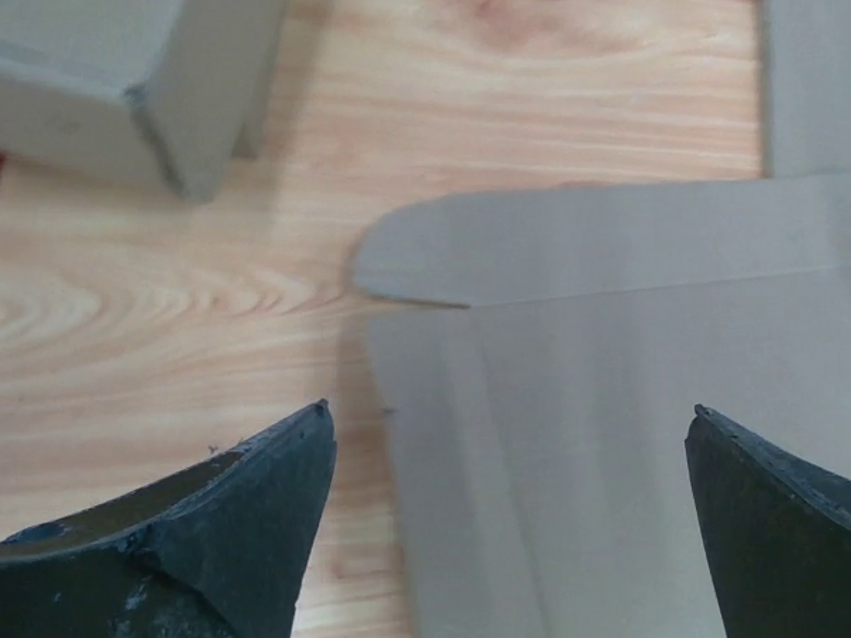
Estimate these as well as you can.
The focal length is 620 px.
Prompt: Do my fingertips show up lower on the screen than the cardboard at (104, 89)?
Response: yes

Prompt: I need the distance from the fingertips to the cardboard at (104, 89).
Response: ~0.139 meters

